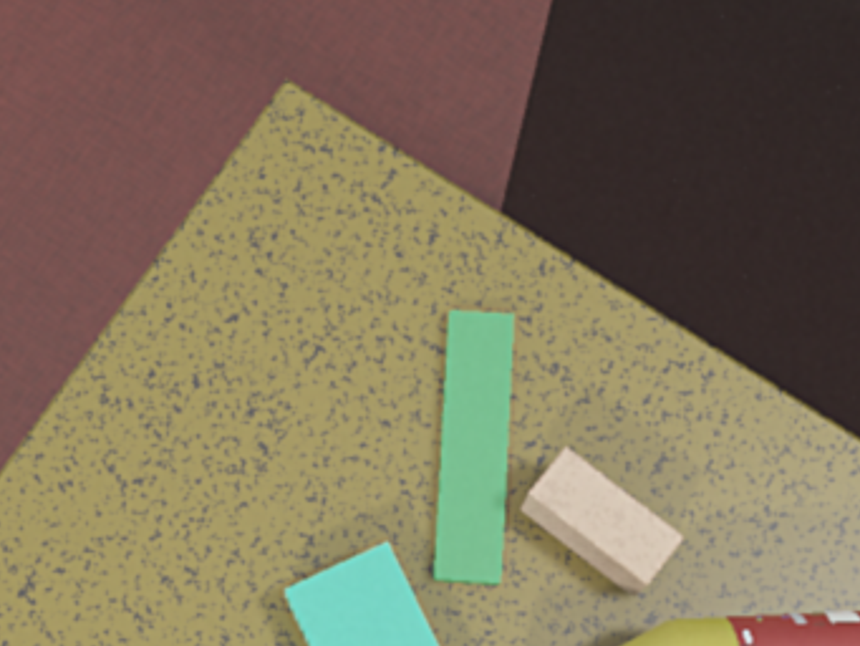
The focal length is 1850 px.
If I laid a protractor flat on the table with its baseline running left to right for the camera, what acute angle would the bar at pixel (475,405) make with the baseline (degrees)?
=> 87
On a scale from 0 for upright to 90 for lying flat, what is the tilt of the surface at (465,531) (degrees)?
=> 90
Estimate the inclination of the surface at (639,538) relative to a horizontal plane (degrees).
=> 0
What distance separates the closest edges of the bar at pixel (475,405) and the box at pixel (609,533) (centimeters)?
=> 0.7
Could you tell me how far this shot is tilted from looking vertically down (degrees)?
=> 18
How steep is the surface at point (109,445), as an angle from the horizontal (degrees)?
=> 0
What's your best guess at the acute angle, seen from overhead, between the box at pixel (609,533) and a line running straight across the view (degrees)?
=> 38
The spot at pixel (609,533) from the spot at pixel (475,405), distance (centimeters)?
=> 7.8
